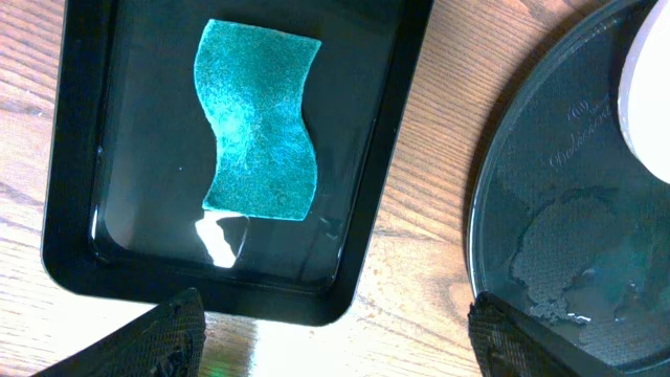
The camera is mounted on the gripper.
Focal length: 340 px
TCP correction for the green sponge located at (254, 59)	5 cm left, 5 cm up.
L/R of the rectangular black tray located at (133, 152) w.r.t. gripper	Left.
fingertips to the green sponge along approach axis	14 cm.
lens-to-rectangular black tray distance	22 cm.
